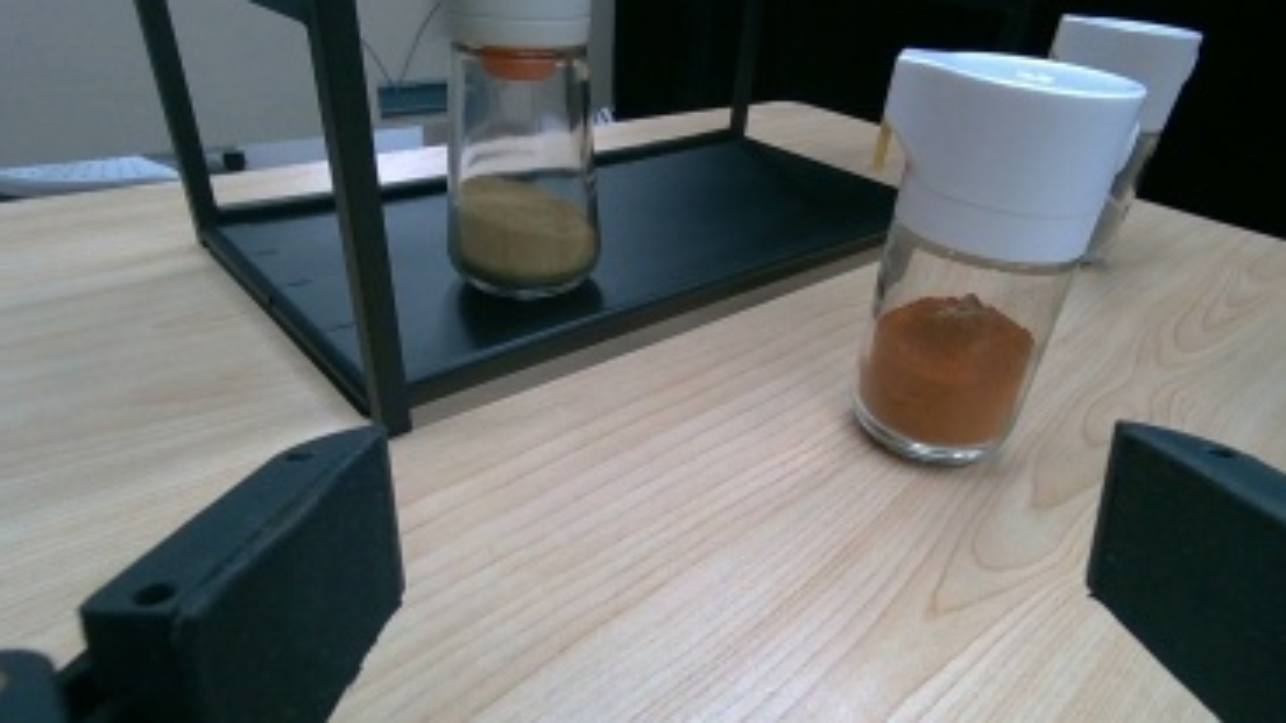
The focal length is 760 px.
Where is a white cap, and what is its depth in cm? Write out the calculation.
Pixel: (1015, 123)
Opposite edges: (899, 135), (1111, 177)
Size in the image = √((1111 - 899)² + (177 - 135)²) = 216 px
Actual size ≈ 6.3 cm
Depth = focal length × actual size / size in the image = 760 × 6.3 / 216 = 22.2 cm
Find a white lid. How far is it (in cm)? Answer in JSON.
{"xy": [511, 26], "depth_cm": 27.8}
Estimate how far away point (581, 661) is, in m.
0.204
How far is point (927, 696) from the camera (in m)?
0.204
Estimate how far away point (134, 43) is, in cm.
125.1
